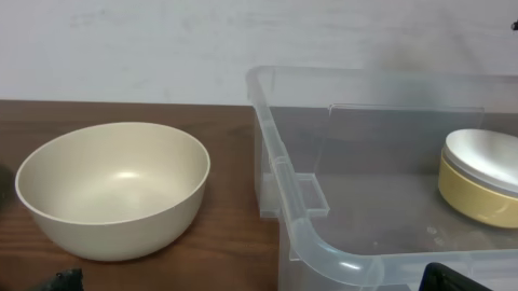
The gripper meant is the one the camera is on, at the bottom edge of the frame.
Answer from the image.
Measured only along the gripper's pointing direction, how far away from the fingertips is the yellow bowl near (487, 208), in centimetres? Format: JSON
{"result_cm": 21.2}
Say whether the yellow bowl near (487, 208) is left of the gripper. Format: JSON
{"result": false}
